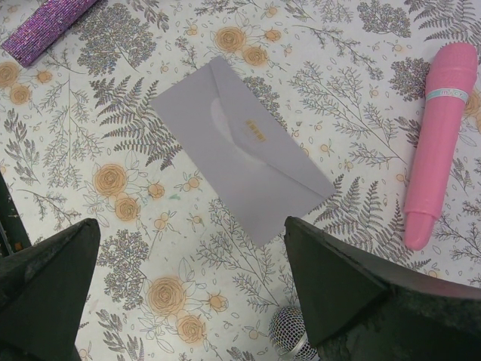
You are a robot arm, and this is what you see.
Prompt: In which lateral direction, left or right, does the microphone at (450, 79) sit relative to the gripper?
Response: right

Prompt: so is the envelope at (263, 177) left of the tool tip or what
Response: No

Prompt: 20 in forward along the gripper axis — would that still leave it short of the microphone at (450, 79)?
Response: No

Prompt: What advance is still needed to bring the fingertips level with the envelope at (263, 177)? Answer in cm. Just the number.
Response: 16.4

